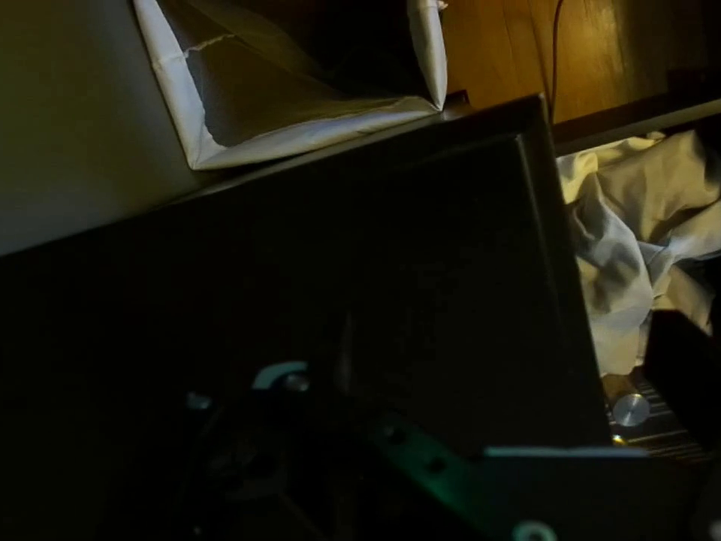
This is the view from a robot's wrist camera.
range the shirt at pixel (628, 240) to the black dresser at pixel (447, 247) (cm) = 31.9
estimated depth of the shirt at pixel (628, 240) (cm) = 52.1
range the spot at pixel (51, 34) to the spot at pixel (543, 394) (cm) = 84.0
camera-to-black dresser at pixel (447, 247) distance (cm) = 28.5
